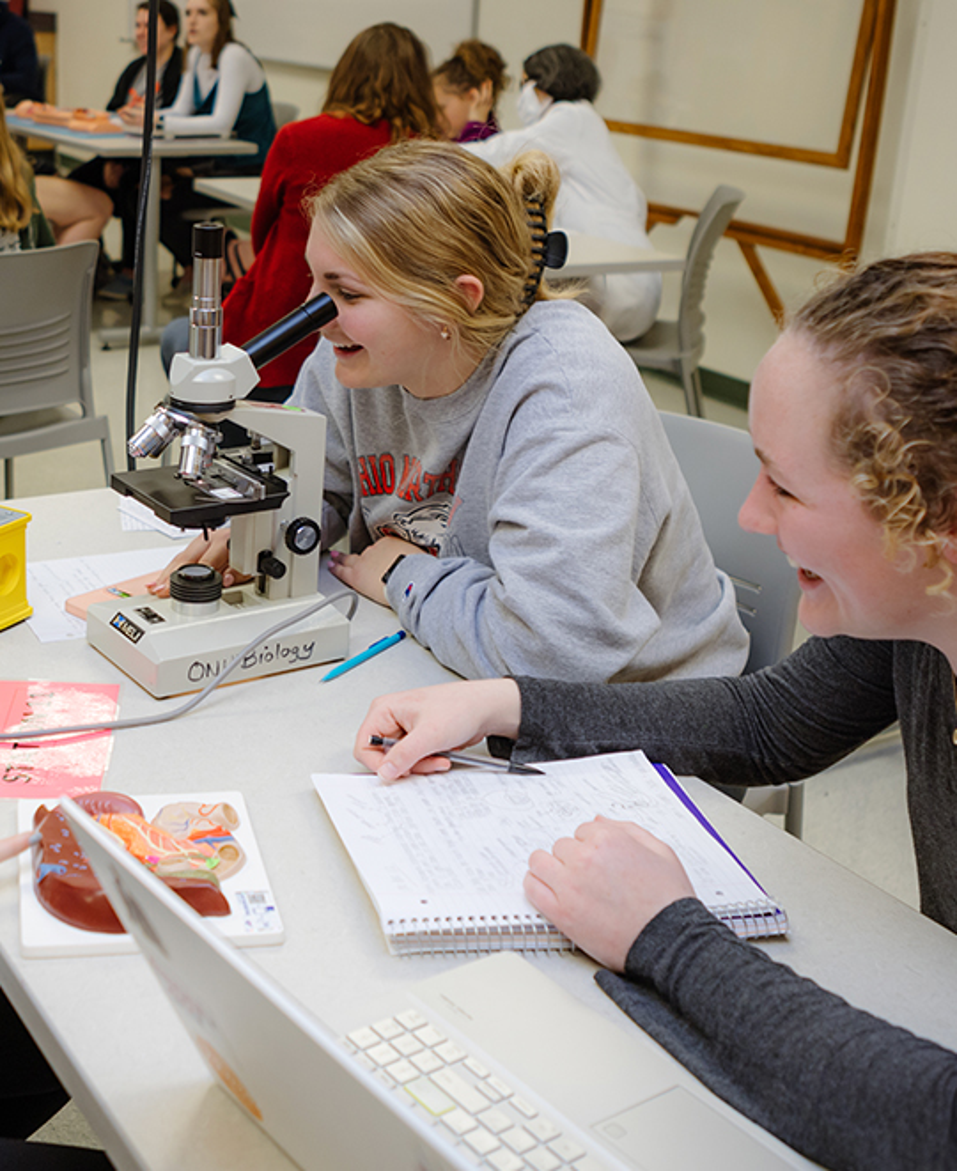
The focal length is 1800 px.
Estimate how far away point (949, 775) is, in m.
1.143
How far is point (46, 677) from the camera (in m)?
1.279
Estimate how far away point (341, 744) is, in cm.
123.1
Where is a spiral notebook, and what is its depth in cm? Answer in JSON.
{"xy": [493, 838], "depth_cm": 111.8}
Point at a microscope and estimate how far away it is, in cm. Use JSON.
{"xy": [236, 496], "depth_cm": 129.1}
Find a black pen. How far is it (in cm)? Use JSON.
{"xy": [466, 759], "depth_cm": 120.3}
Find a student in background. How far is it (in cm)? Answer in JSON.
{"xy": [495, 440], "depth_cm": 143.1}
